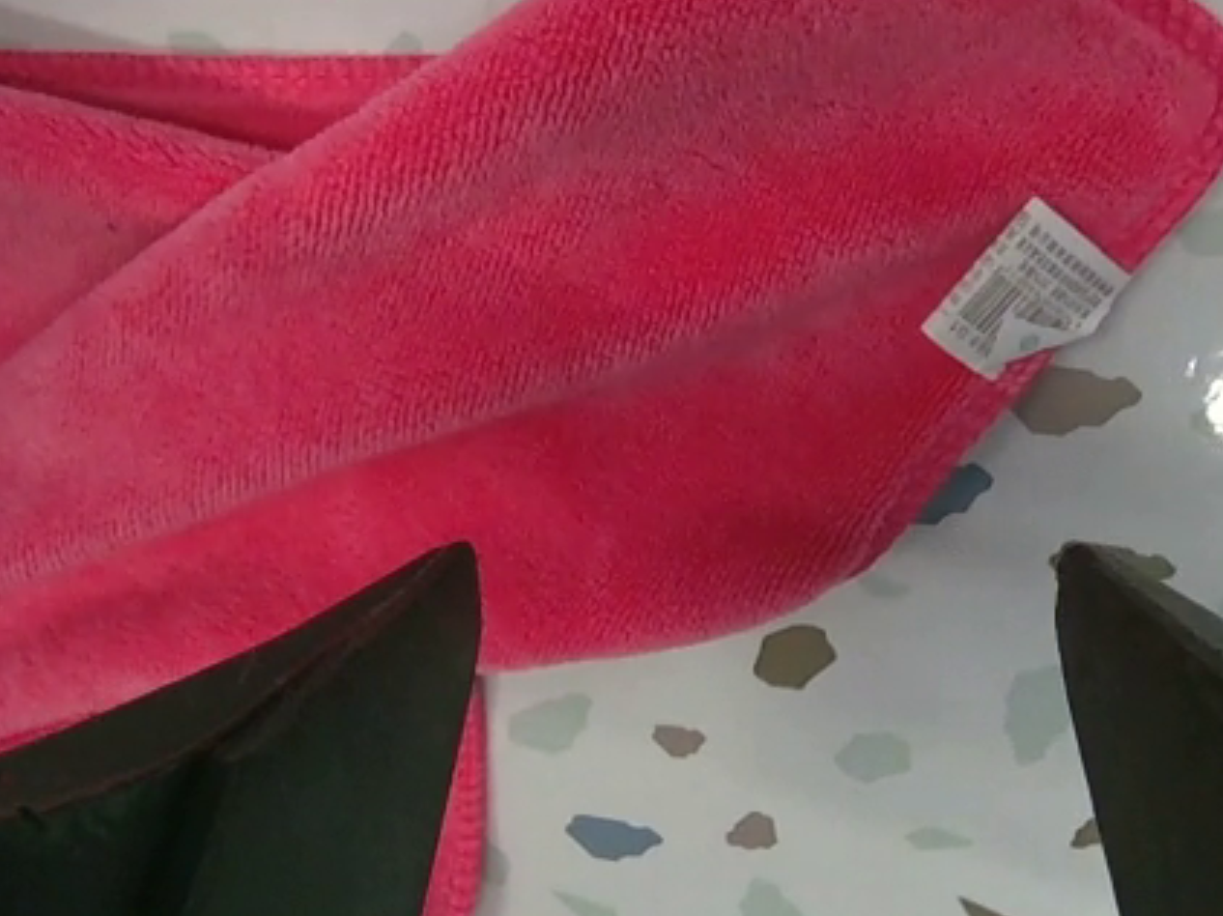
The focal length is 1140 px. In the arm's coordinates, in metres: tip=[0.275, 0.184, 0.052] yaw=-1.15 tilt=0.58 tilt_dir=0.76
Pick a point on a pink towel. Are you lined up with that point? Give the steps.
Pink towel: pixel (204, 340)
Spot straight below the gripper: (809, 489)
Gap right in the image ≈ -0.091 m
Gap up in the image ≈ 0.023 m
Image right, in the arm's axes = (cos(yaw), sin(yaw)) = (cos(-1.15), sin(-1.15)) = (0.408, -0.913)
Image up, in the arm's axes = (-sin(yaw), cos(yaw)) = (0.913, 0.408)
Move = gap right × image right + gap up × image up = -0.091 × (0.408, -0.913) + 0.023 × (0.913, 0.408) = (-0.016, 0.092) m
New position = tip + move = (0.275, 0.184) + (-0.016, 0.092) = (0.259, 0.276) m
Distance to move = √((-0.016)² + 0.092²) = 0.093 m
Lined up (within 0.02 m)? 0.093 ≥ 0.02, so no
